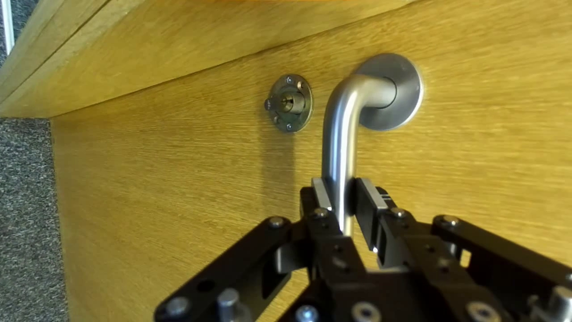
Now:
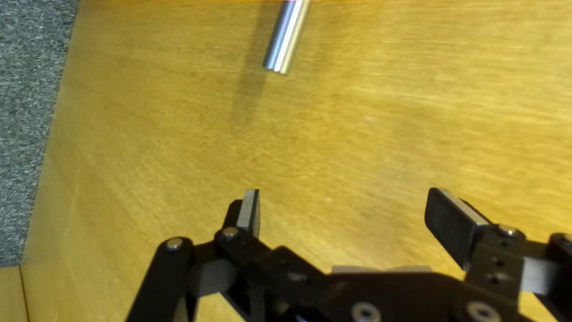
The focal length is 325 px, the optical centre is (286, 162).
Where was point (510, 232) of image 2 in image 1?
on the gripper
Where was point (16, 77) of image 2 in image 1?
[31, 222]
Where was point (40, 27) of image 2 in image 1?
[42, 166]
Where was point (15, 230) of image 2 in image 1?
out of view
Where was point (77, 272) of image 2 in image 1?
out of view
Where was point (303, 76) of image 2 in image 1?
hidden
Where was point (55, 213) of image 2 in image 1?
out of view
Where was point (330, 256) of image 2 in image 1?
out of view
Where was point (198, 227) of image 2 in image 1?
out of view
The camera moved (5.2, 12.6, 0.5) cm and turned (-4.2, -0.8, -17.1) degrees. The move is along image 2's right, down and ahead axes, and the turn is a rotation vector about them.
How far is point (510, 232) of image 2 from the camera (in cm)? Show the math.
Match in image 1: it moves with the camera, so can't triangulate
Estimated depth ~ 11.6 cm
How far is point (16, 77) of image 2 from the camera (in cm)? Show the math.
Match in image 1: (31, 222)
Lens distortion: small
With the camera's turn undone = (31, 222) rotated by (4.2, 0.8, 17.1) degrees = (36, 122)
Disparity in y = 122 - 77 = 45 px
Pixels from centre = 122 - 162 = -40 px
Depth = (focal length * move down - pixels from centre * move ahead) / disparity = (325 * 12.6 - (-40) * 0.5) / 45 = (4095 - (-20)) / 45 = 4115 / 45 = 91.4 cm
